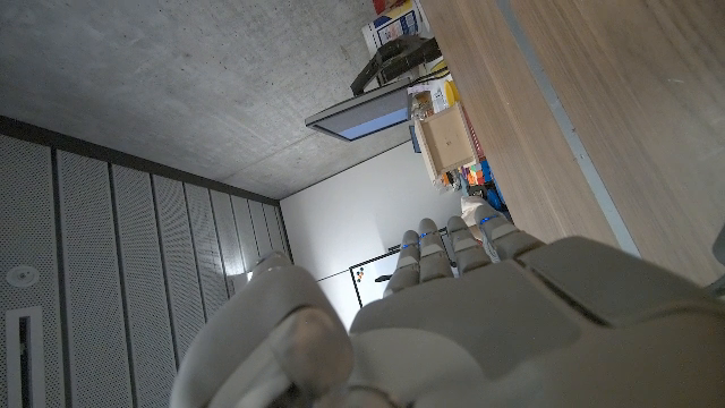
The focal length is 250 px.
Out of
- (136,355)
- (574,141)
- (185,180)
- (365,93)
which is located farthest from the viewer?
(185,180)

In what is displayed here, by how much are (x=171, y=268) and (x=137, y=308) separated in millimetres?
256

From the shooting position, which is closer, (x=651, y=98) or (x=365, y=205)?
(x=651, y=98)

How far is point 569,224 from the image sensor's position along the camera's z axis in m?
0.299

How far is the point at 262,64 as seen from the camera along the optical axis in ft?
3.780

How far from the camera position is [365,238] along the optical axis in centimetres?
237.3

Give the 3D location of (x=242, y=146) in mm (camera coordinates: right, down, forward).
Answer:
(-797, -423, 1656)

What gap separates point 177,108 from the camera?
1.219 m

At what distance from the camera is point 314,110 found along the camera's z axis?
1.556 meters

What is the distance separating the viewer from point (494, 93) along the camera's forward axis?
1.223ft

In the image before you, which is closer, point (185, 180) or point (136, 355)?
point (136, 355)

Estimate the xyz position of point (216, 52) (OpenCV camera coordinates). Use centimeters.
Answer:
(-60.8, -62.3, 103.9)

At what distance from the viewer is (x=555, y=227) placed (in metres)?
0.332

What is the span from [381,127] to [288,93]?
0.537 metres

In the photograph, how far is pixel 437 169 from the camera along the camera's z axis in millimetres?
627

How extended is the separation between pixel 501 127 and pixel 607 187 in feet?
0.651

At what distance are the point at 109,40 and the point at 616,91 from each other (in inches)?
53.48

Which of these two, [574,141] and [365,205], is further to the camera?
[365,205]

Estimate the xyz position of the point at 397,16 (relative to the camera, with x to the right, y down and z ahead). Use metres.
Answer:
(0.121, -0.670, 0.914)

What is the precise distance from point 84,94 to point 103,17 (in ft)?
1.247

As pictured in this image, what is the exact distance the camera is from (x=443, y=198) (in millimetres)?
2258

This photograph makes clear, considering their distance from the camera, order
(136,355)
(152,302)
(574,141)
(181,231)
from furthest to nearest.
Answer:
(181,231) > (152,302) > (136,355) > (574,141)

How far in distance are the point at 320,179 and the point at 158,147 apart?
1.347 m
